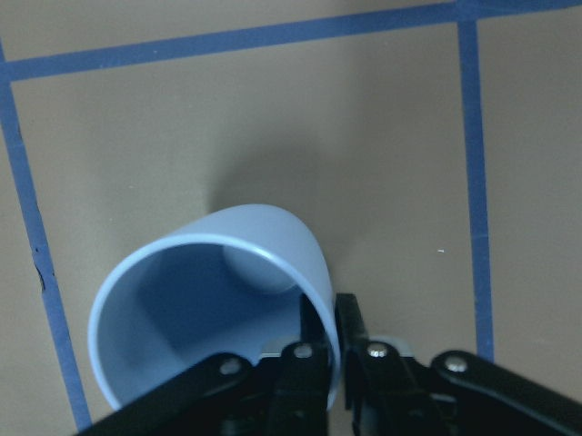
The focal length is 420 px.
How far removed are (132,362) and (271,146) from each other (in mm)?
116

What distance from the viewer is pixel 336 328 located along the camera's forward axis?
0.131 metres

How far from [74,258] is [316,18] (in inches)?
6.77

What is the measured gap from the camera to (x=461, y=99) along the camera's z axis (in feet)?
0.688

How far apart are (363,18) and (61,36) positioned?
15.0cm

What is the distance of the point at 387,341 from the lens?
4.72 inches

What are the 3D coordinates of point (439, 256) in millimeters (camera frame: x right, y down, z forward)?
(76, 19, 219)

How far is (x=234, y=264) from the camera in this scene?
226 mm

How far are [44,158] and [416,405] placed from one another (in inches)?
8.05

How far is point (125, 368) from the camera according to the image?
0.146 metres

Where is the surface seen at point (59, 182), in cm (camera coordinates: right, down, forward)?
(-11.7, -1.9, 21.0)

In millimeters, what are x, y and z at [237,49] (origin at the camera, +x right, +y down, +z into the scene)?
(-28, -85, 209)

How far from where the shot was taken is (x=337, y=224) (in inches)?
8.48

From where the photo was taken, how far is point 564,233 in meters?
0.219

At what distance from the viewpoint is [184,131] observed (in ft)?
0.685

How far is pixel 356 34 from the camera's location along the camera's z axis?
21.0 cm

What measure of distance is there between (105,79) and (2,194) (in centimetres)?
7.9
